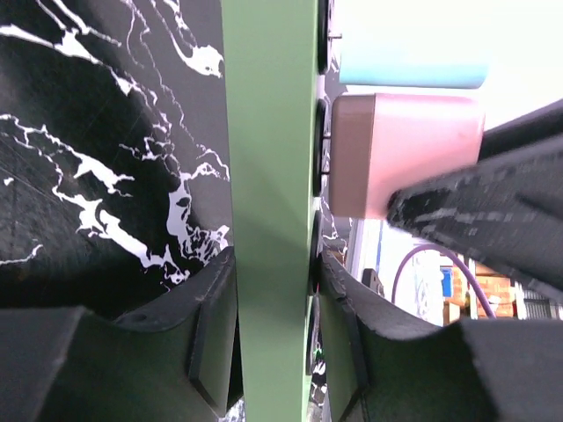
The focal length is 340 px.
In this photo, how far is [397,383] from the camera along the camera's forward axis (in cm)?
5.7

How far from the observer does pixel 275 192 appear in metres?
0.115

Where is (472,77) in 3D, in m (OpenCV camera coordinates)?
(0.057, -0.041, 0.102)

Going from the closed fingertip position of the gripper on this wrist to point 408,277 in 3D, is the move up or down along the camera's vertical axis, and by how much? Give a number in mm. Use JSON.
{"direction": "down", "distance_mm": 85}

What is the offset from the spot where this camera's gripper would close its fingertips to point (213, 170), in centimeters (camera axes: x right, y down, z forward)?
(-3.3, -4.1, 2.5)

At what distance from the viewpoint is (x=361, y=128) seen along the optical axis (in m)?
0.106

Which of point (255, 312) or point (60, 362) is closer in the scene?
point (60, 362)

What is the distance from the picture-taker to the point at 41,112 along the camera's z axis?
0.344 ft

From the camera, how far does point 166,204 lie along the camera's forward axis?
14.6 cm

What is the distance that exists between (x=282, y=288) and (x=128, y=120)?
8.7 cm

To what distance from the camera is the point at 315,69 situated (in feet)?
0.342

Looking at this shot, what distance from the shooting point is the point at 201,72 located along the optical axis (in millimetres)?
170

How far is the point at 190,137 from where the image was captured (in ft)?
0.528

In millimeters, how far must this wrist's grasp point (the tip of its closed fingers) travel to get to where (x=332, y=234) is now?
170

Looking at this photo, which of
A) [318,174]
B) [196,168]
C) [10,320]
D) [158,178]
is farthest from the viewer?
[196,168]

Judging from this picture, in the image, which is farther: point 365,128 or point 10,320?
point 365,128

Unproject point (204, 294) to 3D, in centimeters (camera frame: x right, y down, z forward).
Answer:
(-2.1, 2.1, 9.2)

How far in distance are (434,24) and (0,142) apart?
127 millimetres

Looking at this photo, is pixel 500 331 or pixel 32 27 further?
pixel 32 27

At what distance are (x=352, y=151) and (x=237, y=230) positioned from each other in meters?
0.048

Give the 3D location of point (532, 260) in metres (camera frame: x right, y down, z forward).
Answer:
(0.075, 0.014, 0.102)

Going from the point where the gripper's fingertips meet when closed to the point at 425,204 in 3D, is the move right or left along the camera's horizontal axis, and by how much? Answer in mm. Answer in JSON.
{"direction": "right", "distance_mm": 45}

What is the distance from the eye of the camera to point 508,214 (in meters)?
0.098

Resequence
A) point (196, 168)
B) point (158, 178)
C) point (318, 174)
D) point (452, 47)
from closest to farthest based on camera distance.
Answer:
point (452, 47) → point (318, 174) → point (158, 178) → point (196, 168)

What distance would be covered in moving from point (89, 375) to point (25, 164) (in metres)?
0.087

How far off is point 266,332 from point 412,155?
8.6 cm

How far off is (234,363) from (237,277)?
7.9cm
